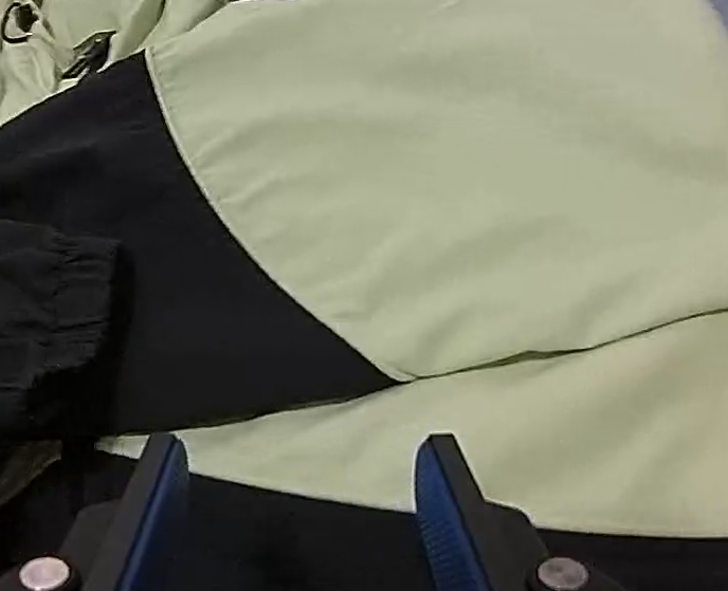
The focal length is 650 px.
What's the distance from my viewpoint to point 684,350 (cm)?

The camera is 17.4 cm from point 684,350.

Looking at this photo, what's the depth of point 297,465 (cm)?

About 18.1 cm from the camera.

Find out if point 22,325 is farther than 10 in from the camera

nope

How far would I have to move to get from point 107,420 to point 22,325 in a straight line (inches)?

Best guess: 2.1 in.

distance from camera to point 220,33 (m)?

Point 220,33 sits about 0.287 m away.

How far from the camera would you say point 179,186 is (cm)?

Estimated at 24.9 cm.

